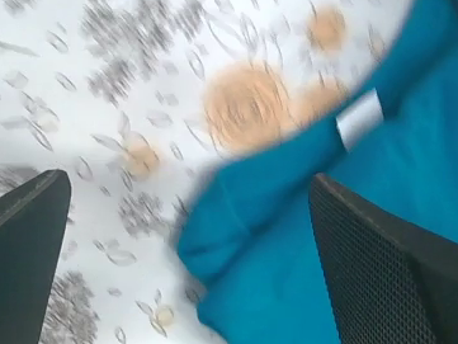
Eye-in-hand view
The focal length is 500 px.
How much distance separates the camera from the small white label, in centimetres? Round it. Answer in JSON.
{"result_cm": 23}
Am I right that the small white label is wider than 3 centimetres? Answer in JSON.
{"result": false}
